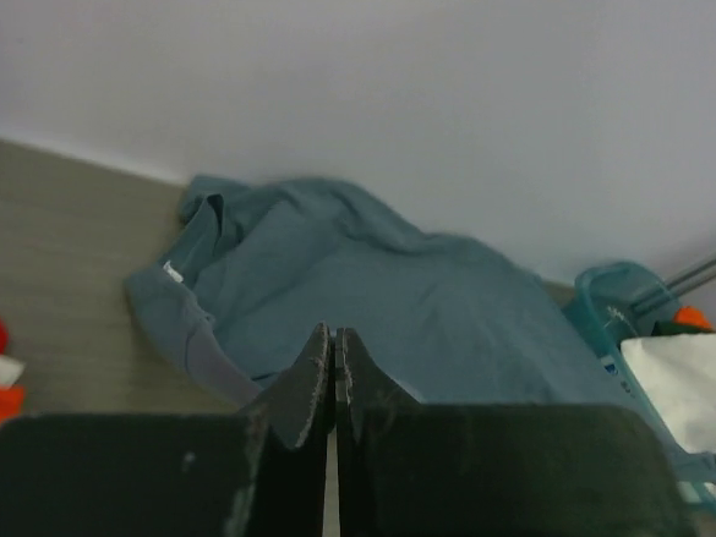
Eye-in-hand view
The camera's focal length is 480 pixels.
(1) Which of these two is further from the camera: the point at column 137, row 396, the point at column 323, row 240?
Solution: point at column 323, row 240
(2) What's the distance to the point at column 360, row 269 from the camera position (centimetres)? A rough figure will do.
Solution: 61
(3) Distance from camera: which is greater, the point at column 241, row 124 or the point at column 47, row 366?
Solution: point at column 241, row 124
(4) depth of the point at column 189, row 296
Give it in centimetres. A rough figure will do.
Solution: 45
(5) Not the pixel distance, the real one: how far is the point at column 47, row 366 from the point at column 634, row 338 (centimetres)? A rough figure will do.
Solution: 81
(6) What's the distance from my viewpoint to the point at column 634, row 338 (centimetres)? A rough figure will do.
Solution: 79
